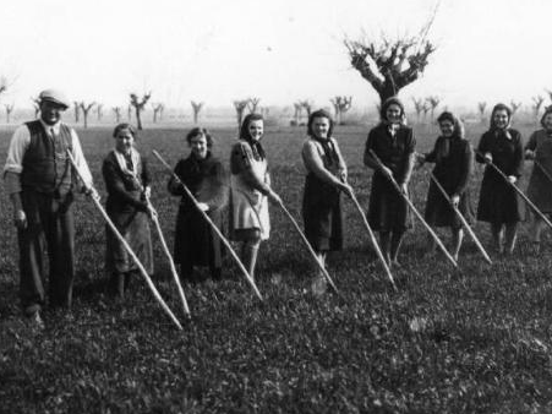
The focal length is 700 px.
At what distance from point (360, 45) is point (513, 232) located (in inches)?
477

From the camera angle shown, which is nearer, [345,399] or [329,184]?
[345,399]

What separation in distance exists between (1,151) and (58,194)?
1308 inches

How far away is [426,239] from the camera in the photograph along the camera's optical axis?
37.5ft

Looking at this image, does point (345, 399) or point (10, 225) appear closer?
point (345, 399)

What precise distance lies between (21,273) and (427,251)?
5857 mm

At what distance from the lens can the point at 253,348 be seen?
6.26m

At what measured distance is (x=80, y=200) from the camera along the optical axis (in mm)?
15583

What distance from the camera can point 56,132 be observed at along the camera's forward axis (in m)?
7.16

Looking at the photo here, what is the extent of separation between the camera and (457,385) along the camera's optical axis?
546 centimetres

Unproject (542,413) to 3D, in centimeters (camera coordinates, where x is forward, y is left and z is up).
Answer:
(493, -192, -148)

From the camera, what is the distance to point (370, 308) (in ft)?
24.1

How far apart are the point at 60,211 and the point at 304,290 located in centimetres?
277

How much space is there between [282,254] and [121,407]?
17.2 feet

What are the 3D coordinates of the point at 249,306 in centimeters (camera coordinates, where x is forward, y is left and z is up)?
(741, 28, -106)

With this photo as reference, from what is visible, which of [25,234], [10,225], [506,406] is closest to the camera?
[506,406]

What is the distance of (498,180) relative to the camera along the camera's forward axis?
10648 mm

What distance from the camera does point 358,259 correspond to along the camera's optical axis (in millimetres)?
9911

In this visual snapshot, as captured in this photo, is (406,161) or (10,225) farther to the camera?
(10,225)

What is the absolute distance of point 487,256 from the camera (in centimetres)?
968

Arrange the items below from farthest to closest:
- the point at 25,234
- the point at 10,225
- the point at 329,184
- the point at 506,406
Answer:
the point at 10,225 > the point at 329,184 > the point at 25,234 > the point at 506,406

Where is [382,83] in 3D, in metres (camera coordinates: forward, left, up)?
(21.72, -3.33, 3.85)

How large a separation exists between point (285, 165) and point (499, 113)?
1642cm
